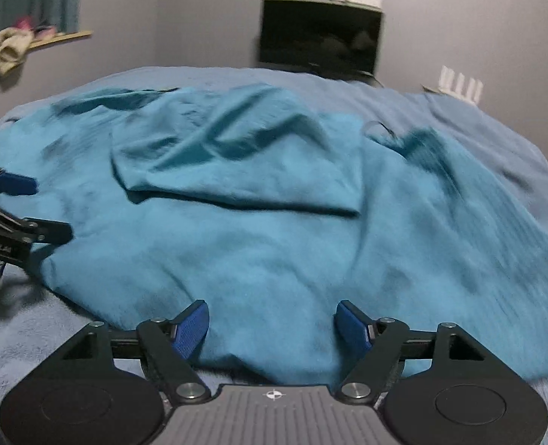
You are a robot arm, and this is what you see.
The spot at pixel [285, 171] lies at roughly 0.271 metres from the camera.
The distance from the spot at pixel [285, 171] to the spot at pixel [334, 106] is 0.430 metres.
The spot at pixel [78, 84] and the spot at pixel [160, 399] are 2.326 metres apart.
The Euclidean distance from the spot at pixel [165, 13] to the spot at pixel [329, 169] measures 2.565 metres.
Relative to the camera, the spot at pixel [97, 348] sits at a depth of 0.064 metres.
